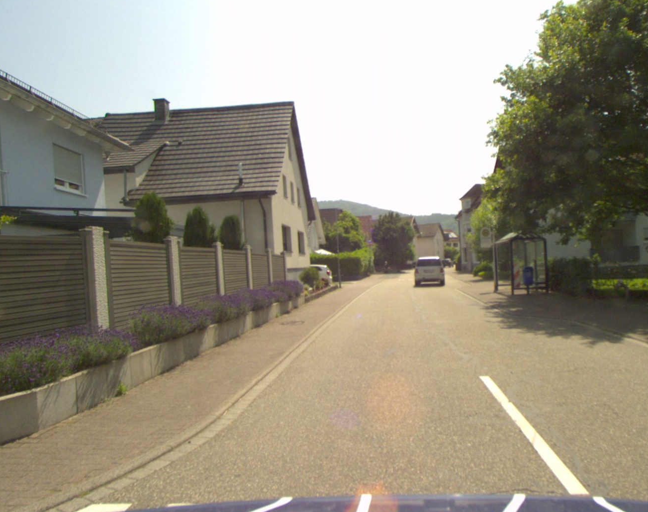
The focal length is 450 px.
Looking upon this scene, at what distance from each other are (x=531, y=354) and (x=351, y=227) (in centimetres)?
5007

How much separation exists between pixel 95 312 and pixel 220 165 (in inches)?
579

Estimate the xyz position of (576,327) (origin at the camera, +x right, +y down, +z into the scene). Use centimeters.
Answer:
(580, 164, 977)

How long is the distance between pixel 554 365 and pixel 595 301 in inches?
355

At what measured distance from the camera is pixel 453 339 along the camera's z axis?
30.5 feet

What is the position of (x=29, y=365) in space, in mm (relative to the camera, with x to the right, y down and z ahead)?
(-2950, 1120, 4883)

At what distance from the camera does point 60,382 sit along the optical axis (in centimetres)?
489

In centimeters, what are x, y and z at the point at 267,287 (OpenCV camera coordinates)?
(-178, 106, 1520)

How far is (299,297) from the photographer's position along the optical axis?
1611cm

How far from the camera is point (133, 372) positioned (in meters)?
6.15

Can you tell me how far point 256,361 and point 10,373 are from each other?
390 centimetres

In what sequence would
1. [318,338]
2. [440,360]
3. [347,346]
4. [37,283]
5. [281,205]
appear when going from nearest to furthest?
[37,283]
[440,360]
[347,346]
[318,338]
[281,205]

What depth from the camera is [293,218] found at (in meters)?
23.0

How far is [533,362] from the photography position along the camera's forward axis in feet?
22.3

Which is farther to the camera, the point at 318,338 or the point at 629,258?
the point at 629,258

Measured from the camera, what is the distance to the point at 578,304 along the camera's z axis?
13409 mm

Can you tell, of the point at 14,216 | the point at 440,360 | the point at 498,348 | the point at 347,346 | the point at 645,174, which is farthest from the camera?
the point at 645,174

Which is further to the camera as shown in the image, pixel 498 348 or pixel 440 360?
pixel 498 348

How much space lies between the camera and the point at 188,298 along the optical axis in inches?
372

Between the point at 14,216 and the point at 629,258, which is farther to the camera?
the point at 629,258

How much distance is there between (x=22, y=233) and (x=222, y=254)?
5135 mm

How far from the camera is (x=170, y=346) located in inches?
280

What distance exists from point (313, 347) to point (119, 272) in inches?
154
